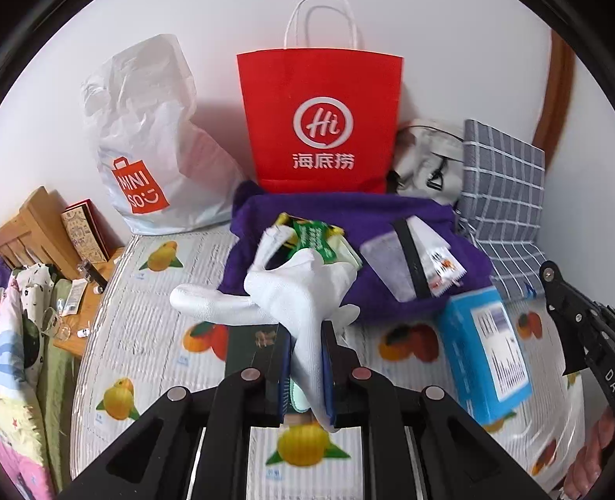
Query: Which has the larger depth value, the spot at pixel column 140, row 380 or the spot at pixel column 392, row 242?
Result: spot at pixel column 392, row 242
Query: how far apart the spot at pixel column 140, row 380 and the spot at pixel column 489, row 170
Give it in m.
Result: 0.600
Query: Estimate the true distance between the spot at pixel column 422, row 341 and the spot at pixel column 269, row 380. Give it in m.
Result: 0.260
Query: farther from camera: the spot at pixel column 269, row 380 or the spot at pixel column 411, row 253?
Result: spot at pixel column 411, row 253
